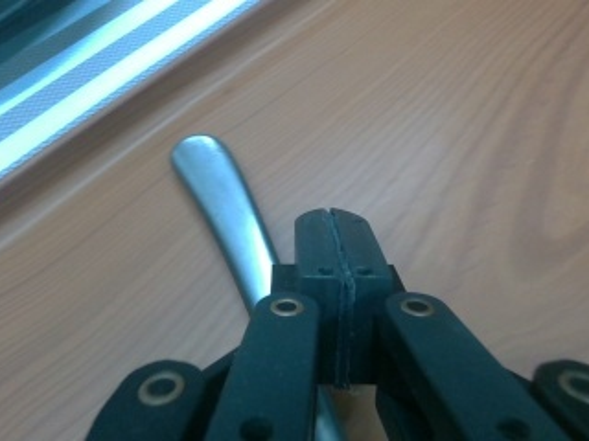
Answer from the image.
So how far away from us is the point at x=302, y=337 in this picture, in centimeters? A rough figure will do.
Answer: 6
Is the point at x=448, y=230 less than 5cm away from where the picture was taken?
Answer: no
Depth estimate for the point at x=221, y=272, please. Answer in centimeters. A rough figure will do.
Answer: 11
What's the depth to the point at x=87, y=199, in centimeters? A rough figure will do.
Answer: 12
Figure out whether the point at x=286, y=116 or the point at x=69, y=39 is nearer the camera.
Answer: point at x=286, y=116
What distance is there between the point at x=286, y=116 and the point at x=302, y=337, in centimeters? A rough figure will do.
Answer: 9
